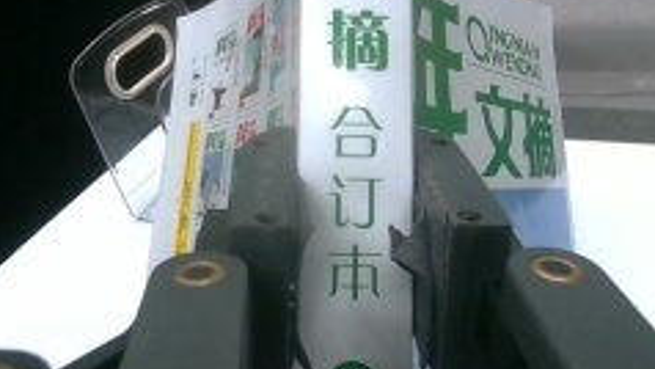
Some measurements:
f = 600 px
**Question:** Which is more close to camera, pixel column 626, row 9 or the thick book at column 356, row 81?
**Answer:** The thick book at column 356, row 81

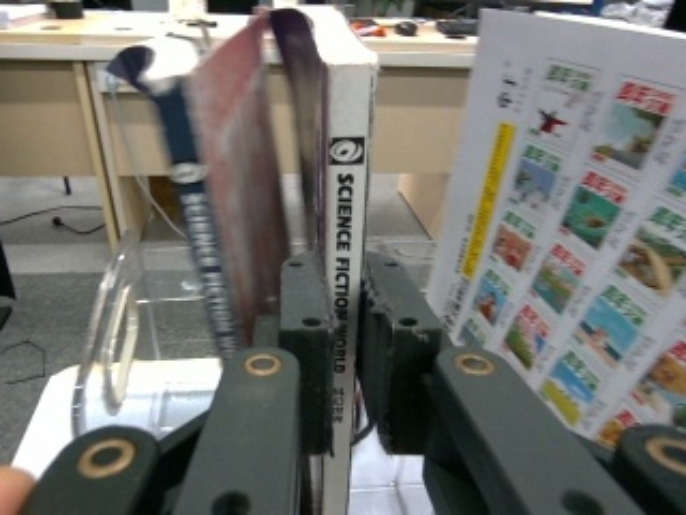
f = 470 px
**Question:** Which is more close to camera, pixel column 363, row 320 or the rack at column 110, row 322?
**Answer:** Pixel column 363, row 320

